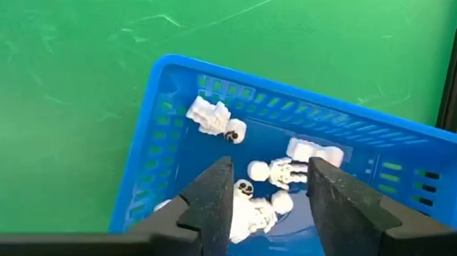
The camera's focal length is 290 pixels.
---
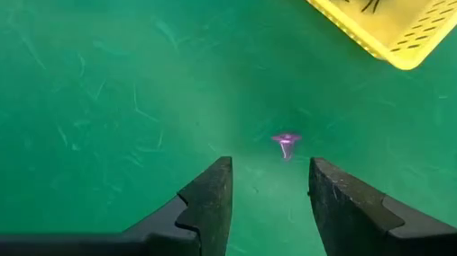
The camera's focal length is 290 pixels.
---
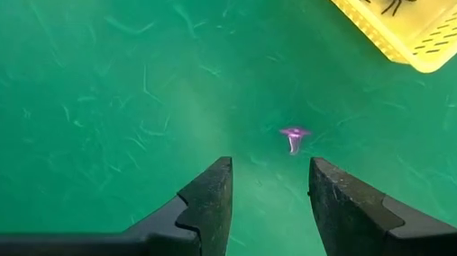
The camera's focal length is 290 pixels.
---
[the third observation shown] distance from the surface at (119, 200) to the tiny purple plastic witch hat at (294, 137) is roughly 163 millimetres
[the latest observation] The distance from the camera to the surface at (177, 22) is 253 millimetres.
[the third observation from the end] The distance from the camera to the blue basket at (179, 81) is 138 millimetres.
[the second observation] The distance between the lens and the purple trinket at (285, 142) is 236 millimetres.
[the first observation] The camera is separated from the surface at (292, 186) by 178 millimetres.
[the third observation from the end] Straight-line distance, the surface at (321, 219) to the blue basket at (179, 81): 86 millimetres.
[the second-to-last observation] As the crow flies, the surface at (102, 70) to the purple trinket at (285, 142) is 175 millimetres.
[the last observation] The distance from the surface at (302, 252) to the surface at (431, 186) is 114 millimetres.
